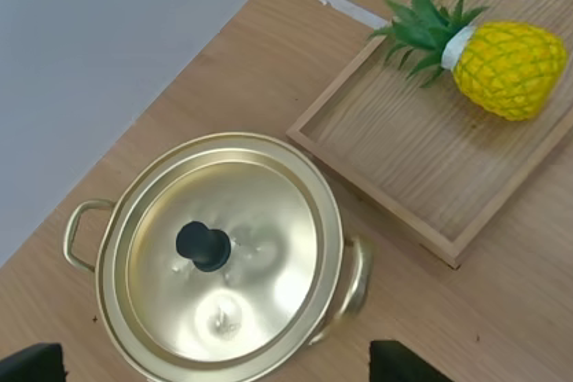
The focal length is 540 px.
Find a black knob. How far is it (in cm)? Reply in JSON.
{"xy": [201, 243], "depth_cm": 31.4}
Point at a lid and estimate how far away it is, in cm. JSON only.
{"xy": [219, 265], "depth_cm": 33.0}
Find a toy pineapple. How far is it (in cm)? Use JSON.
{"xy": [506, 65], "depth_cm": 33.4}
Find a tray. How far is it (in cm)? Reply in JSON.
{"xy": [443, 162], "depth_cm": 38.4}
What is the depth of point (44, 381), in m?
0.107
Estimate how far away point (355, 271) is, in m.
0.286
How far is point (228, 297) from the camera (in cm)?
32.7
